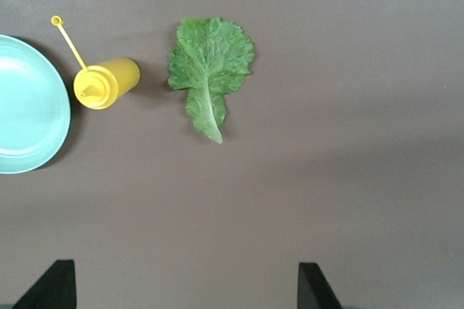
Laterally, the leaf lies away from the gripper tips by 9 millimeters to the right.
In the end effector frame, the vertical misalignment between the approach axis and the leaf is 121 millimeters up.
For the fingertips to be even with the leaf, the arm must advance 374 millimeters.
